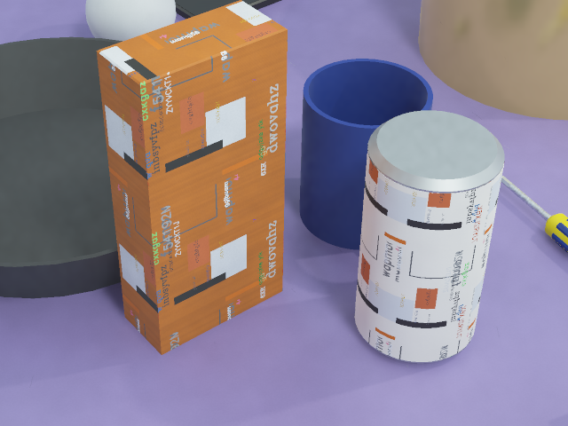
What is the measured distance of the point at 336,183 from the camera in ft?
2.035

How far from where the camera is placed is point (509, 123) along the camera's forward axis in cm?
75.4

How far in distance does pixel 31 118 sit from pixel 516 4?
0.337 metres

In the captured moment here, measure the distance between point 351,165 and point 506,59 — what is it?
7.59 inches

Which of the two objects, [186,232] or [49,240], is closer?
[186,232]

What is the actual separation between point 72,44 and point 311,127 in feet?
0.723

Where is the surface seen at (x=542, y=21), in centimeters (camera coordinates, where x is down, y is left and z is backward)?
(-12.6, -17.1, -71.4)

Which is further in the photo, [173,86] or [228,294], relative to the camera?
[228,294]

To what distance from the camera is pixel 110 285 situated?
24.35 inches

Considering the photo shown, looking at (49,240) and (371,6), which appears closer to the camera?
(49,240)

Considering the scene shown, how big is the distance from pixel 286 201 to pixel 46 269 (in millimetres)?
173

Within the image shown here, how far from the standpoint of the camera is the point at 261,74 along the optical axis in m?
0.515

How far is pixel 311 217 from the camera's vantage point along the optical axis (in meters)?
0.652

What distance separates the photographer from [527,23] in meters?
0.719

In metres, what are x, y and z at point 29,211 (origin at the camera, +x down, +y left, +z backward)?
(-0.001, 0.156, -0.664)

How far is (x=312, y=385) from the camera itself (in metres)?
0.561

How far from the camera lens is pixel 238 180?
0.543 metres
